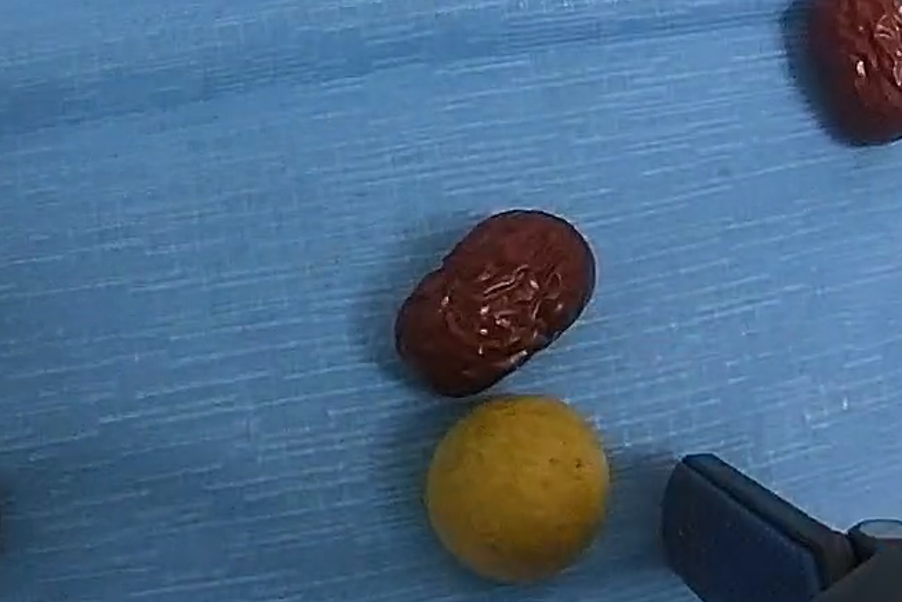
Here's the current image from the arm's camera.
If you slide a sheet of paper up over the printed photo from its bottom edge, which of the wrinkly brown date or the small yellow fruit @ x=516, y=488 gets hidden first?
the small yellow fruit
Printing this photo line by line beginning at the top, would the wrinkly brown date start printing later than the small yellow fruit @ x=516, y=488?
no
